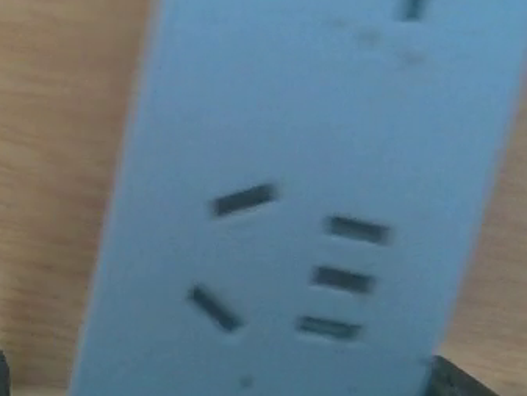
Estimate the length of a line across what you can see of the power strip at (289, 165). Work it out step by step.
Real size ≈ 4.3 cm
Edge pixels: (126, 125), (482, 213)
Size in pixels = √((482 - 126)² + (213 - 125)²) = 367 px
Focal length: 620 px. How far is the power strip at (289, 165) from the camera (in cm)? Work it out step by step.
Distance = focal length × real size / size in pixels = 620 × 4.3 / 367 = 7.3 cm
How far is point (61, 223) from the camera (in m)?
0.100
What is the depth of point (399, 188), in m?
0.072
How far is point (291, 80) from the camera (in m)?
0.069
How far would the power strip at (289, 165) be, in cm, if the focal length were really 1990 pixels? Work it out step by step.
Distance = focal length × real size / size in pixels = 1990 × 4.3 / 367 = 23.3 cm
